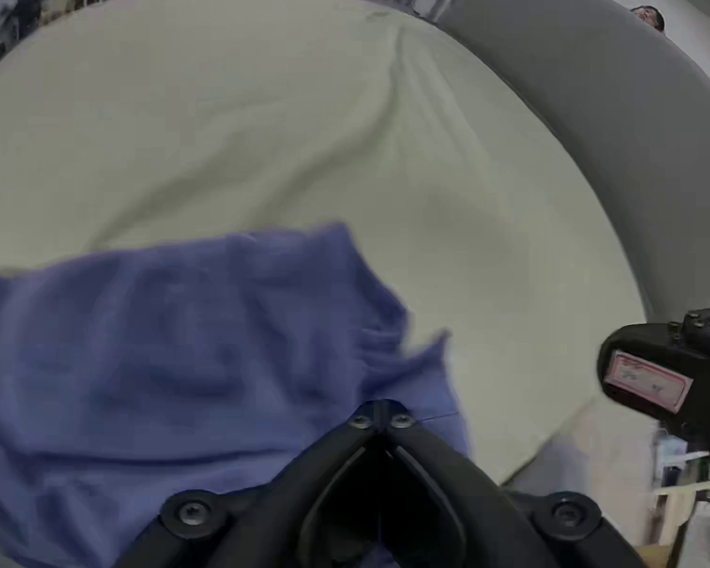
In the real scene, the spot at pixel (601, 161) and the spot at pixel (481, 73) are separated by 40.8 centimetres, point to point.
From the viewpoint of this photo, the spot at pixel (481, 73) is 55.1 centimetres away.
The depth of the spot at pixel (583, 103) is 41.7 centimetres.
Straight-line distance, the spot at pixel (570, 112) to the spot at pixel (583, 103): 4.9 centimetres.
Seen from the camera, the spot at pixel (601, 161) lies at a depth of 42.1 centimetres.
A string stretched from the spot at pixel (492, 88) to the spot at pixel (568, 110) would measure 22.5 centimetres.
